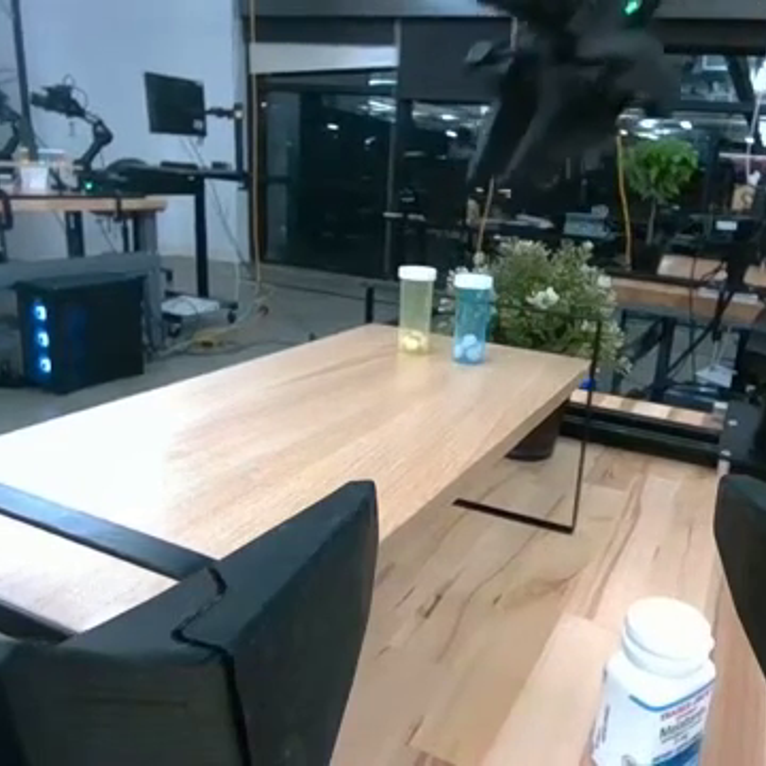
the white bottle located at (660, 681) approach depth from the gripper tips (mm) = 152
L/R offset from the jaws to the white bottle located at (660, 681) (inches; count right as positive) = +2.8
